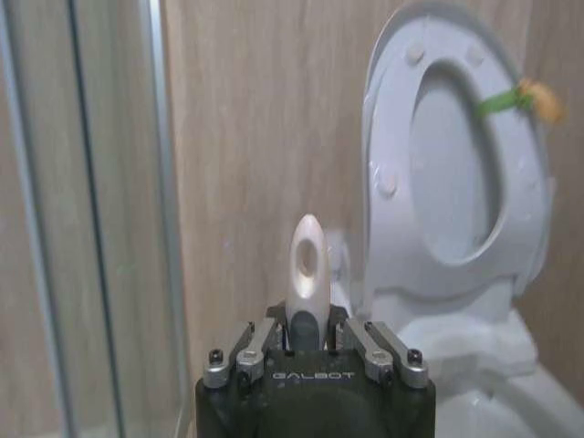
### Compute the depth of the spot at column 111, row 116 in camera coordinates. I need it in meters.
0.603m

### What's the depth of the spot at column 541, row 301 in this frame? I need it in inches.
35.1in

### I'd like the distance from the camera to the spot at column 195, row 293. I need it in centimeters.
74.5cm

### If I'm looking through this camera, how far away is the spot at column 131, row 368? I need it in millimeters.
715mm

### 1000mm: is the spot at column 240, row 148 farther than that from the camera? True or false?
false

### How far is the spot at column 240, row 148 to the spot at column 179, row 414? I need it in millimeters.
534mm

